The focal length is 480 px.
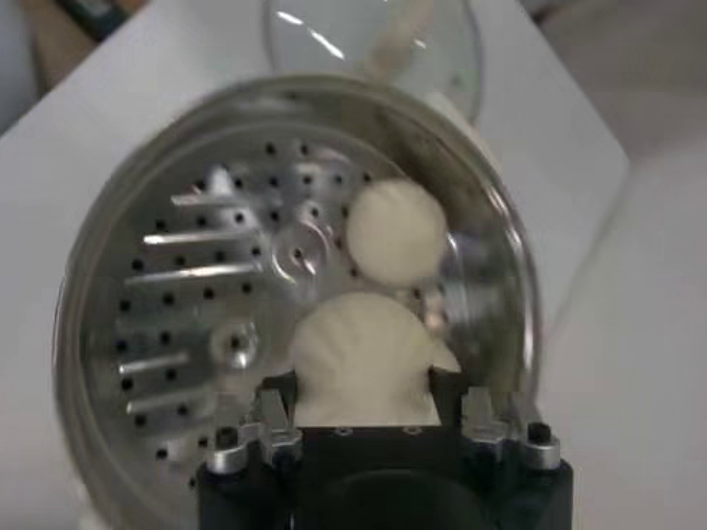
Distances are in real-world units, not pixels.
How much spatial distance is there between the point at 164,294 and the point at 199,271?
0.98 inches

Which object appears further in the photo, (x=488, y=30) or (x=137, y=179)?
(x=488, y=30)

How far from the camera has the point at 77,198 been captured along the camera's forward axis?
0.401m

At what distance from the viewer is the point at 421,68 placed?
574 mm

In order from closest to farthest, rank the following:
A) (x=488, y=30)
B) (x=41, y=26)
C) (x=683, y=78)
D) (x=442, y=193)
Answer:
(x=442, y=193), (x=488, y=30), (x=683, y=78), (x=41, y=26)

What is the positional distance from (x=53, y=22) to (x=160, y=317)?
1090mm

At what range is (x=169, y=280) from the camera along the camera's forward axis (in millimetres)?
288

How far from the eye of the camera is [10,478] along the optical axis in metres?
0.363

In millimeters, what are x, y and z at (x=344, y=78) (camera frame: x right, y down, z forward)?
(-5, -105, 269)

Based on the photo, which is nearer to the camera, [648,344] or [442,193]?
[442,193]

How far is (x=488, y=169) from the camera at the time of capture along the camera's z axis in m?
0.319

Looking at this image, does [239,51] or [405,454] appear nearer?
[405,454]

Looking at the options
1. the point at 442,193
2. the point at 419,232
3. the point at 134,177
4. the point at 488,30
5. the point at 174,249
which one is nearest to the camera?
the point at 134,177

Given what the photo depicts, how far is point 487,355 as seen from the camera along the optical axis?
0.357 meters

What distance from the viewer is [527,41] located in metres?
0.660

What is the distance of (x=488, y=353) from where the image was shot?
357 millimetres

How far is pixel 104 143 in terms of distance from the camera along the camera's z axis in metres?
0.414

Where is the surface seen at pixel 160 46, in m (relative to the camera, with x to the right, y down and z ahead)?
(-0.181, -0.204, 0.442)

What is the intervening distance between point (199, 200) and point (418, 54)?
38.9 cm

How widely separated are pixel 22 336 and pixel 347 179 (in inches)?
11.45

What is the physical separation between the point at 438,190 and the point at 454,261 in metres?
0.060

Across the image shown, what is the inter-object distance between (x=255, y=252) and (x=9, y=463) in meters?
0.270

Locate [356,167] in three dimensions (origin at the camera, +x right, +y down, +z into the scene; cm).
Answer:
(0.2, -7.2, 35.4)
